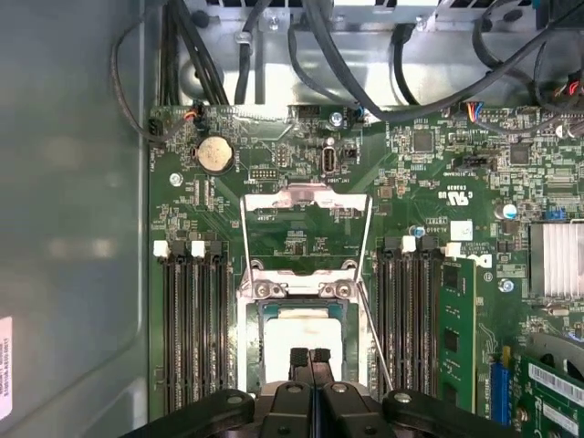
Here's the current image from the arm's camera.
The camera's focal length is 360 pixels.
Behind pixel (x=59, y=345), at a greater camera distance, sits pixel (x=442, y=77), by 9.4 cm.
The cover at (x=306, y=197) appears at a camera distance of 20.7 cm.
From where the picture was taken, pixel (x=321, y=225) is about 21.3 cm away.
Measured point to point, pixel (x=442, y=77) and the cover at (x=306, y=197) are 11.9 cm apart.
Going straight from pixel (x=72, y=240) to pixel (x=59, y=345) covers 4.0 cm.
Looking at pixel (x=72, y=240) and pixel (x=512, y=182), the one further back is pixel (x=512, y=182).
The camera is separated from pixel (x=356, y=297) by 20.9 cm.
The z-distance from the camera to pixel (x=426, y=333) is 20.8 cm.
